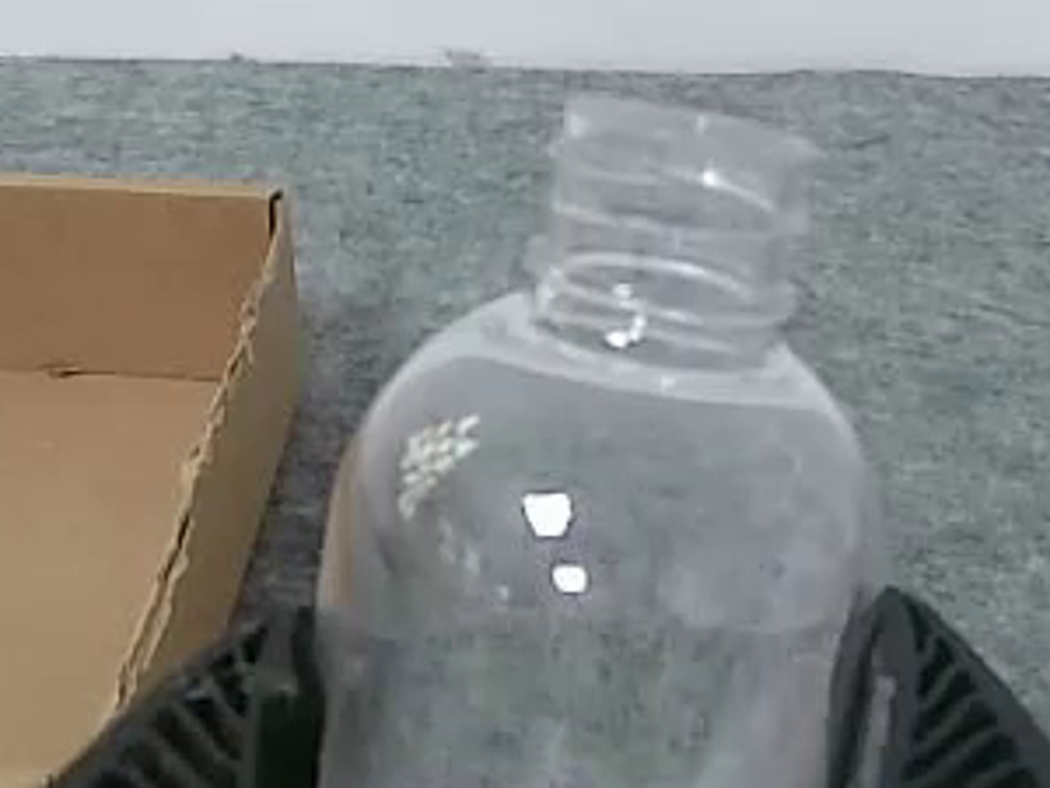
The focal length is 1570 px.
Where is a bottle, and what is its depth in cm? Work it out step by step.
Location: (596, 569)
Edge pixels: (321, 622), (835, 646)
Size in the image = sqrt((835 - 321)^2 + (646 - 622)^2) = 515 px
True size: about 4.0 cm
Depth = focal length * true size / size in the image = 1570 * 4.0 / 515 = 12.2 cm
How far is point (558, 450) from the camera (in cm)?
12.1
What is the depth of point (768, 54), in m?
0.496
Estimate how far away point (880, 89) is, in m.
0.492
